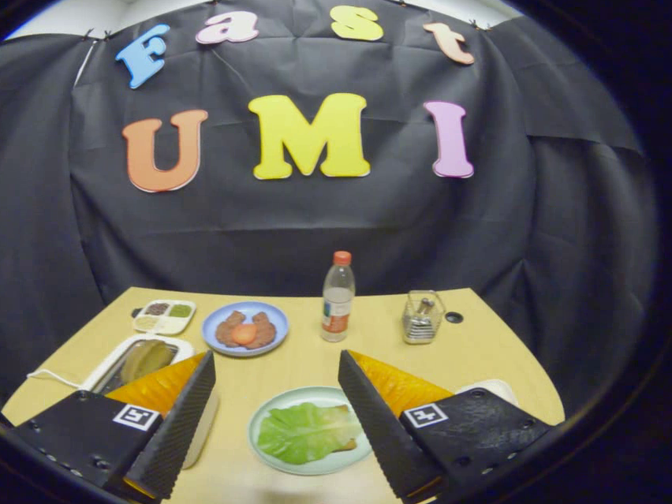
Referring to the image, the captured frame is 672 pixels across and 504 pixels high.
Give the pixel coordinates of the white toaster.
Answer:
[144, 357]

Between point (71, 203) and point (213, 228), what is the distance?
0.602 metres

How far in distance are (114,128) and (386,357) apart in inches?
45.74

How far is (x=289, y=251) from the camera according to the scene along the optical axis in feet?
2.626

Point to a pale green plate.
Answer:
[264,451]

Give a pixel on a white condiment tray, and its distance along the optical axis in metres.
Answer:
(164, 315), 0.535 metres

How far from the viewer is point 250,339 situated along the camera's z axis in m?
0.492

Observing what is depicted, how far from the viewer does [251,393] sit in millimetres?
371

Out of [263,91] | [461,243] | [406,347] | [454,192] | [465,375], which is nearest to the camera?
[465,375]

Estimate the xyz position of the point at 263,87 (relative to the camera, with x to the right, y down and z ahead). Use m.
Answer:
(-0.193, -0.592, 0.611)

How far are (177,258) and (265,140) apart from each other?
544 mm

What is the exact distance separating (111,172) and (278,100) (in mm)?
652

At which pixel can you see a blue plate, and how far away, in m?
(245, 328), 0.517 m

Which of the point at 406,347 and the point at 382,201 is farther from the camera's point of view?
the point at 382,201

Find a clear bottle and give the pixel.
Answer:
(337, 296)

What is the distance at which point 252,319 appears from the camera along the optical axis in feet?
1.909

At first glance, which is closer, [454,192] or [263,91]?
[263,91]

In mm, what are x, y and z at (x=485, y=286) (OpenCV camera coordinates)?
(659, 169, 945)

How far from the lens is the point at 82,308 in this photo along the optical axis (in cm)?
57.6

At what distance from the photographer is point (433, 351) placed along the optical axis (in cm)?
49.3

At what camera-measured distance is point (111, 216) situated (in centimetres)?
61.7

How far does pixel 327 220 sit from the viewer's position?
0.786m

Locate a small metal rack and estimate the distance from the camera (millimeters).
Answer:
(422, 316), 508 millimeters
